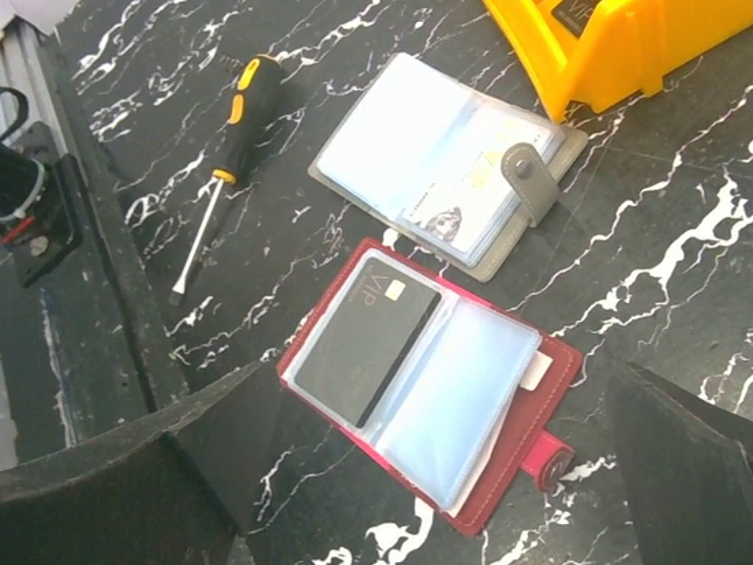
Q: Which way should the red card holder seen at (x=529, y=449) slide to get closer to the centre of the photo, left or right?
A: left
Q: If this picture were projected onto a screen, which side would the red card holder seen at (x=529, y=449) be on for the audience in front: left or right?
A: right
